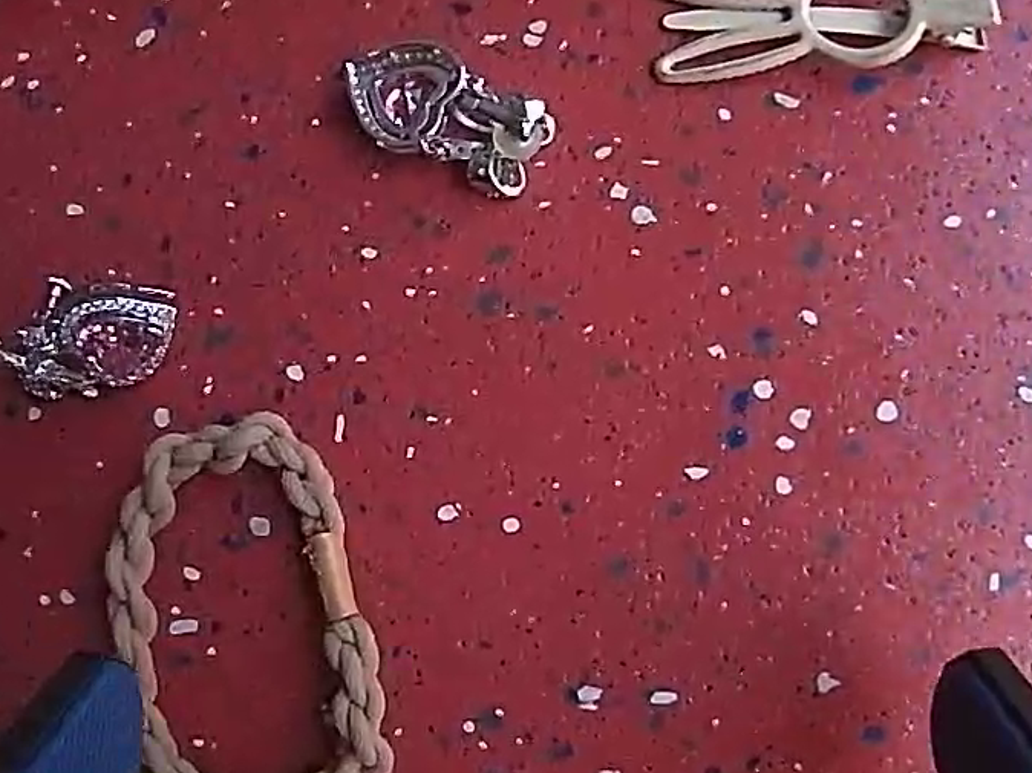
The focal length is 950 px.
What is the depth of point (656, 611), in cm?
12.7
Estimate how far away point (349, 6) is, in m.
0.14
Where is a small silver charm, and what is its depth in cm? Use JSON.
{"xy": [418, 97], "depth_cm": 13.6}
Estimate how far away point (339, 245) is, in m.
0.14
